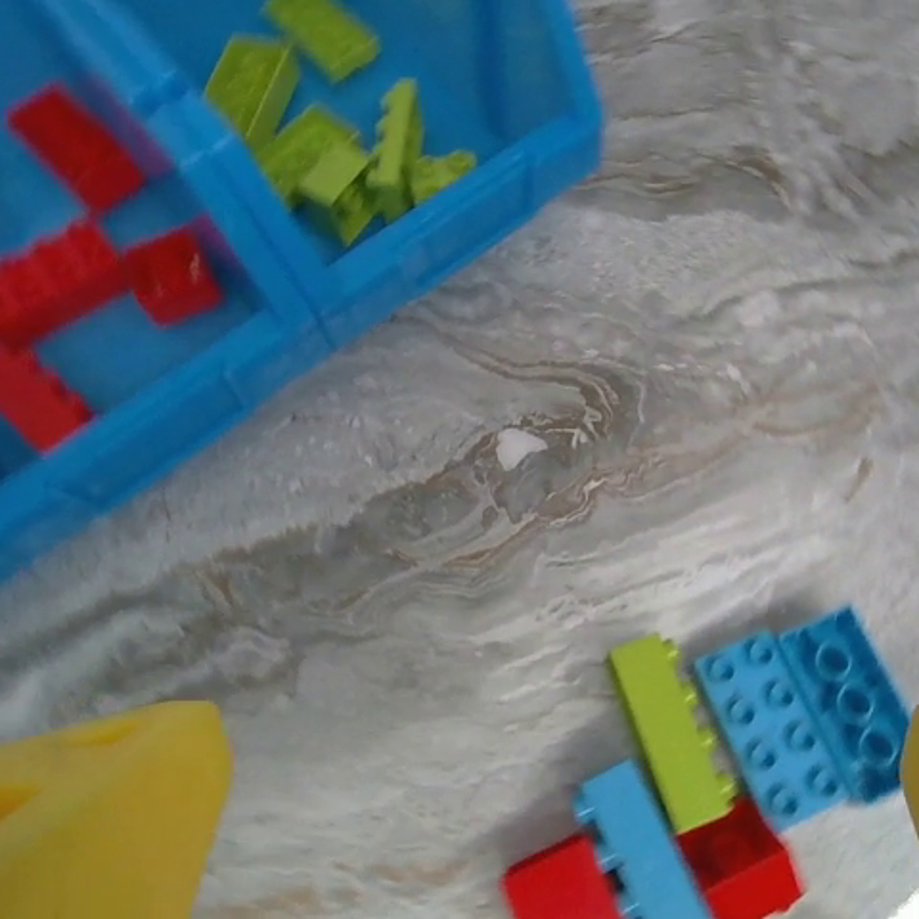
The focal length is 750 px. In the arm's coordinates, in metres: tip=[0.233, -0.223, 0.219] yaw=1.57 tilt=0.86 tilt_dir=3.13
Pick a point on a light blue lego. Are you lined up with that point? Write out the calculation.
Light blue lego: pixel (613, 805)
Spot straight below the gripper: (560, 776)
Gap right in the picture ≈ 0.017 m
Gap up in the picture ≈ -0.010 m
Picture right, in the arm's axes = (cos(yaw), sin(yaw)) = (cos(1.57), sin(1.57)) = (0.001, 1.000)
Picture up, in the arm's axes = (-sin(yaw), cos(yaw)) = (-1.000, 0.001)
Move = gap right * picture right + gap up * picture up = 0.017 * (0.001, 1.000) + (-0.010) * (-1.000, 0.001) = (0.010, 0.017) m
New position = tip + move = (0.233, -0.223) + (0.010, 0.017) = (0.243, -0.206) m
Length of the move = sqrt(0.010^2 + 0.017^2) = 0.01972 m
Lined up (within 0.02 m)? 0.01972 < 0.02, so yes
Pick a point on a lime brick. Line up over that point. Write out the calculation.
Lime brick: pixel (251, 85)
Spot straight below the gripper: (560, 776)
Gap right in the picture ≈ -0.154 m
Gap up in the picture ≈ 0.318 m
Picture right, in the arm's axes = (cos(yaw), sin(yaw)) = (cos(1.57), sin(1.57)) = (0.001, 1.000)
Picture up, in the arm's axes = (-sin(yaw), cos(yaw)) = (-1.000, 0.001)
Move = gap right * picture right + gap up * picture up = -0.154 * (0.001, 1.000) + 0.318 * (-1.000, 0.001) = (-0.318, -0.154) m
New position = tip + move = (0.233, -0.223) + (-0.318, -0.154) = (-0.085, -0.377) m
Length of the move = sqrt((-0.318)^2 + (-0.154)^2) = 0.353 m
Lined up before moving (within 0.02 m)? 0.353 >= 0.02, so no
